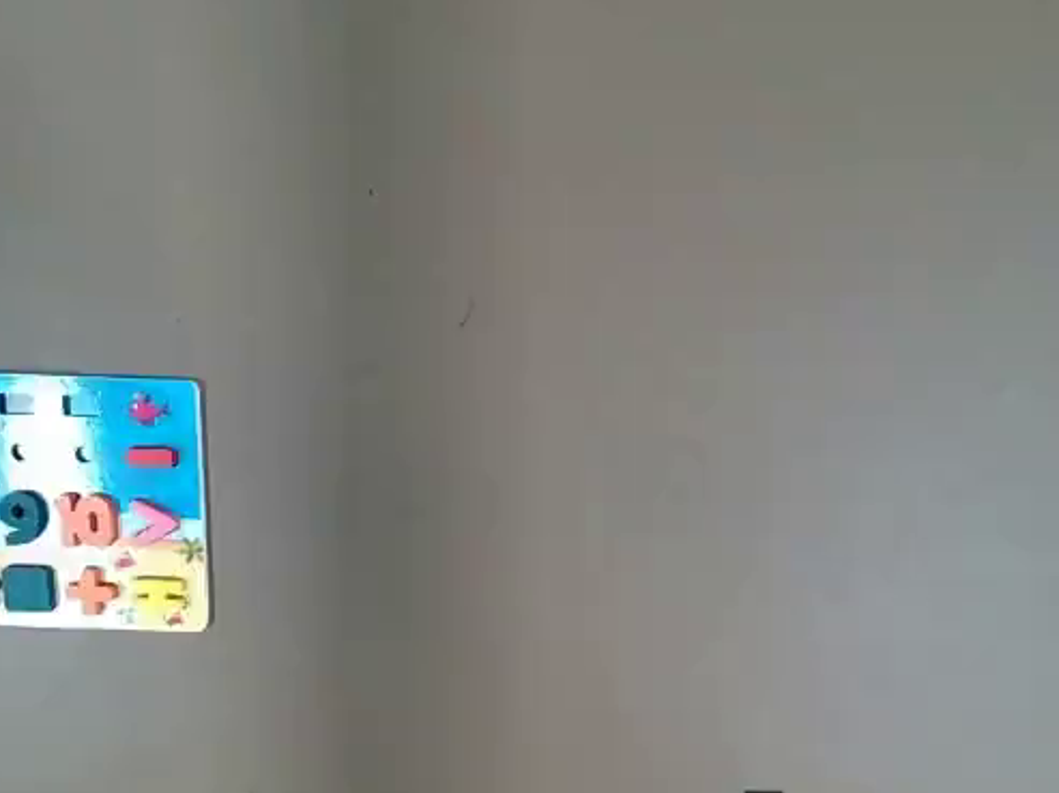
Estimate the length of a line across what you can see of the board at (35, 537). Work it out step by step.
Real size ≈ 17.9 cm
Edge pixels: (33, 625), (39, 374)
Apparent size = √((39 − 33)² + (625 − 374)²) = 251 px
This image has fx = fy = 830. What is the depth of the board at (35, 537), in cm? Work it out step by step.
Depth = focal length × real size / apparent size = 830 × 17.9 / 251 = 59.2 cm
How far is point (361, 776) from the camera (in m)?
0.610
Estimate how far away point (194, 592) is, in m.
0.586
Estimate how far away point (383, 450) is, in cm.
56.8
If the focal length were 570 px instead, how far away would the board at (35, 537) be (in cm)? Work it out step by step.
Depth = focal length × real size / apparent size = 570 × 17.9 / 251 = 40.6 cm
